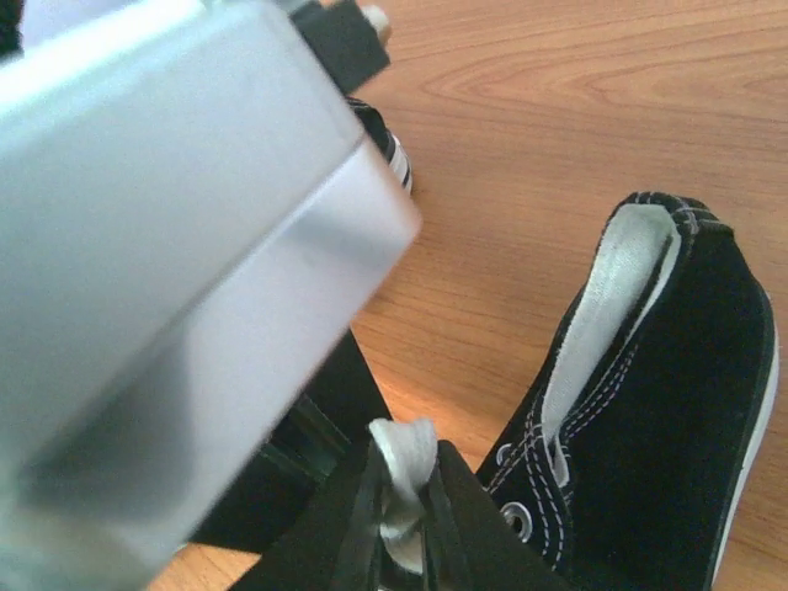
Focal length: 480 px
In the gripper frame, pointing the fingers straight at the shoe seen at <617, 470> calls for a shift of 0.063 m to the right and 0.034 m down.
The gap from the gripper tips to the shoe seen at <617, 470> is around 0.078 m.
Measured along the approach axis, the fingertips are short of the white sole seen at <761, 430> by 0.045 m.
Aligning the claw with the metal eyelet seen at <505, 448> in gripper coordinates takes 0.031 m to the right and 0.031 m down.
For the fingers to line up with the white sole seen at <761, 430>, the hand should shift 0.111 m to the right.
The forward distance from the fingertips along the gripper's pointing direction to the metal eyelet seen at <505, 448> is 0.038 m.
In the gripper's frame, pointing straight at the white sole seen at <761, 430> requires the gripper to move down.
